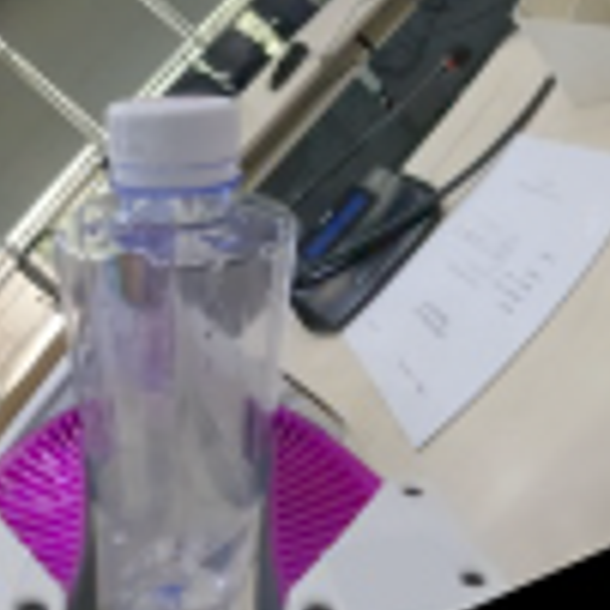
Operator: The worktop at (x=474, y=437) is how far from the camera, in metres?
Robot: around 0.360m
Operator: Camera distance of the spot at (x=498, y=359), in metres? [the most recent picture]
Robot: around 0.389m
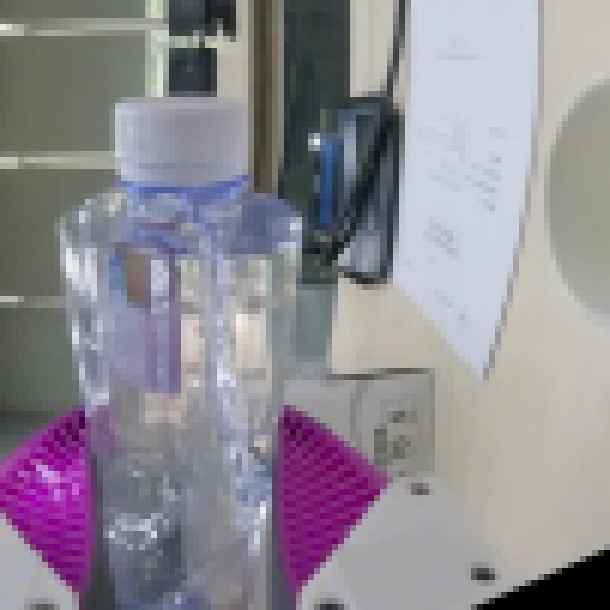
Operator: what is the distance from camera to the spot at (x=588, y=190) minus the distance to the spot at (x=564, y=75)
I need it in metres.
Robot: around -0.100m
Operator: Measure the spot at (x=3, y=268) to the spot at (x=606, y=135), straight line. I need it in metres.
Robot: around 5.450m
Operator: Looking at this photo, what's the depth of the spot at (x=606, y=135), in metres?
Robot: around 0.162m
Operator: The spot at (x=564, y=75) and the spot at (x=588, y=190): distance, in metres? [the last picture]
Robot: around 0.149m
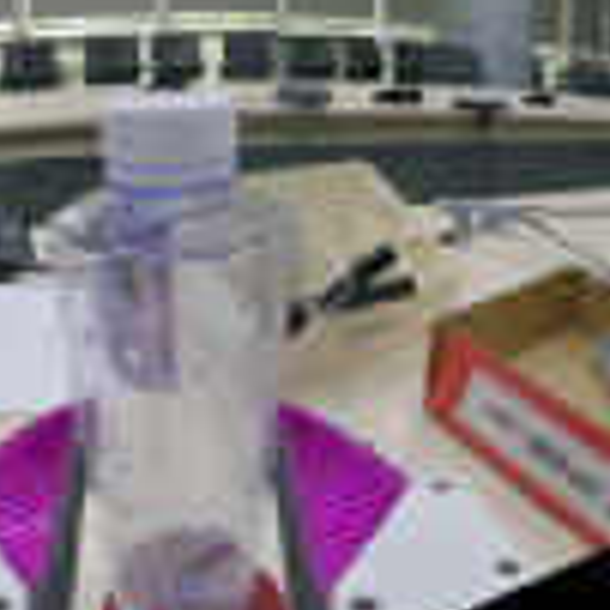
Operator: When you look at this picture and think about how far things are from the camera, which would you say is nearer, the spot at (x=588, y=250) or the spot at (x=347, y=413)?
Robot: the spot at (x=347, y=413)
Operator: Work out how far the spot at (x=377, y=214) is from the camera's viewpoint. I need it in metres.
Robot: around 0.524m
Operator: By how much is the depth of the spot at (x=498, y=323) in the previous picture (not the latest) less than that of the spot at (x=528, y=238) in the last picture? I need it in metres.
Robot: 0.338m
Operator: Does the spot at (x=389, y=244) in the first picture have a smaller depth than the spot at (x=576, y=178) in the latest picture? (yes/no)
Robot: yes
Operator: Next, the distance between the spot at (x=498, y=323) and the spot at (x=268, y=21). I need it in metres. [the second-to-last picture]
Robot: around 1.495m
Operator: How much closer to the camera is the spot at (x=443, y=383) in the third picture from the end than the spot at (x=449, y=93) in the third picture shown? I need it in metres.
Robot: 1.897m
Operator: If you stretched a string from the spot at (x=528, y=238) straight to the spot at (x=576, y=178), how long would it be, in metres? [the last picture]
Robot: around 2.241m
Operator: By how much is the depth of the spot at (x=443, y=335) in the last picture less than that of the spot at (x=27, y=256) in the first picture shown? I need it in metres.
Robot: 4.110m
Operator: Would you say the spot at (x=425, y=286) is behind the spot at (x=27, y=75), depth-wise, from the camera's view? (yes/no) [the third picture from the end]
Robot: no
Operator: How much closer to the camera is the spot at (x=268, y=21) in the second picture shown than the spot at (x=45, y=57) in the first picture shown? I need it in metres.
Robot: 2.588m
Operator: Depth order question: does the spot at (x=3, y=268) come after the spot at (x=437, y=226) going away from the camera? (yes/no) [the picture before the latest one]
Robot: yes
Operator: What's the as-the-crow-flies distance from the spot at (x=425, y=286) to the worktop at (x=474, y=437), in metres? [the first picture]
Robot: around 0.191m
